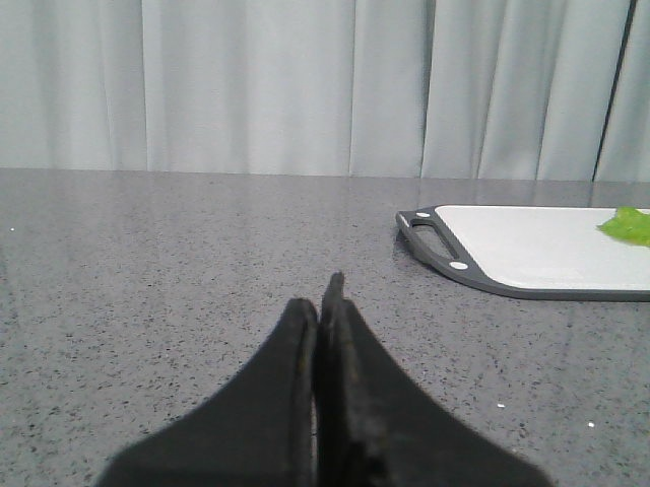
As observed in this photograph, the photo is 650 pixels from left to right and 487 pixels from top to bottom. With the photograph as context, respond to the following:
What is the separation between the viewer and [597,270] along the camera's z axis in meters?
0.427

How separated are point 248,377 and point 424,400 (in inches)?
1.12

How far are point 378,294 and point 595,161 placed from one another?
57.3 cm

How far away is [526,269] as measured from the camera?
0.424 metres

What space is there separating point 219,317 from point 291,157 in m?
0.447

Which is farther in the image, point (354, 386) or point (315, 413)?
point (315, 413)

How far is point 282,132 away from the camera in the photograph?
0.746 m

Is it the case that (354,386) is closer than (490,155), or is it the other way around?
(354,386)

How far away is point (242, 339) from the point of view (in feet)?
1.046

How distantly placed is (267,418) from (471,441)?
0.089 feet

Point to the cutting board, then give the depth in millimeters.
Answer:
(528, 249), 469 millimeters

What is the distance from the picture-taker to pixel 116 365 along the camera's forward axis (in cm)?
29.0

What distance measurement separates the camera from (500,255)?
45.2 centimetres

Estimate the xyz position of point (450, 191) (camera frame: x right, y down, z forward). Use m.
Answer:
(0.174, -0.042, 0.698)

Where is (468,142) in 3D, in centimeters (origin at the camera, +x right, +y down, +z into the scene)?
(21.9, -12.0, 76.4)

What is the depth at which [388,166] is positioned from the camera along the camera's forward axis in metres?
0.769

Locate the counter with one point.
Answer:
(184, 275)

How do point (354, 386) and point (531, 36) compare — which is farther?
point (531, 36)

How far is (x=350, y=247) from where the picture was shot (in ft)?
1.577
